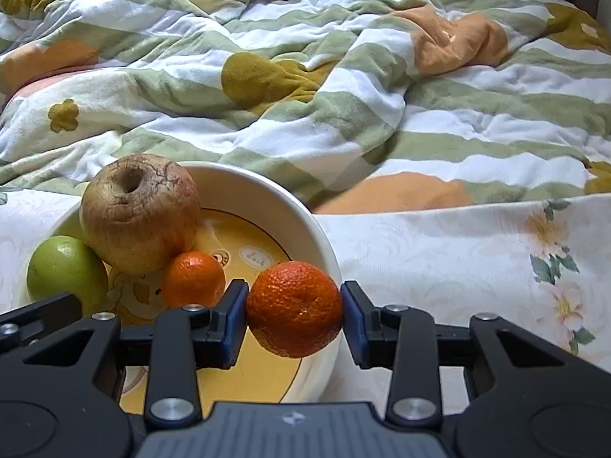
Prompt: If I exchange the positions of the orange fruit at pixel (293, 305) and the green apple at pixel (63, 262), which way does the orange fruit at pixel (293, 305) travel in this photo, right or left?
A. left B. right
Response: A

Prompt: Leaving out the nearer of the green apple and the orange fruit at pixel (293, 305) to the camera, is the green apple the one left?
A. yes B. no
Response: A

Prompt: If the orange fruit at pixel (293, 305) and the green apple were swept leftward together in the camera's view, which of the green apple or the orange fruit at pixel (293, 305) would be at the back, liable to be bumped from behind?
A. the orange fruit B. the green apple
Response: A

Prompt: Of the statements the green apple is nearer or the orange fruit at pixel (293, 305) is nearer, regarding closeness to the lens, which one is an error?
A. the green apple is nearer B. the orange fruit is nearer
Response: A

